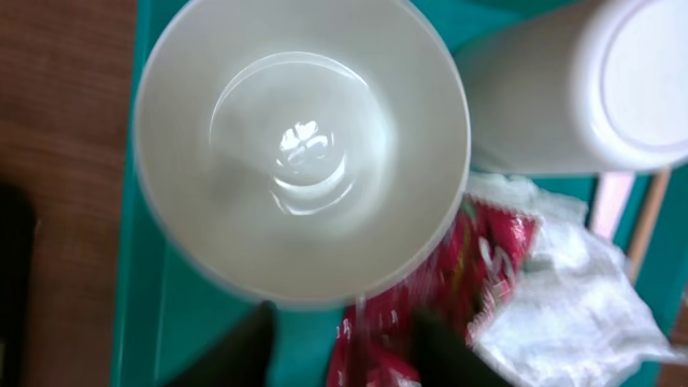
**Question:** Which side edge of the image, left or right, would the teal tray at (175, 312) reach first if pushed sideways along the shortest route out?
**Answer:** Left.

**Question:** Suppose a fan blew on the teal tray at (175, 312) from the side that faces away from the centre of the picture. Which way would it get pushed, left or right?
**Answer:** Right.

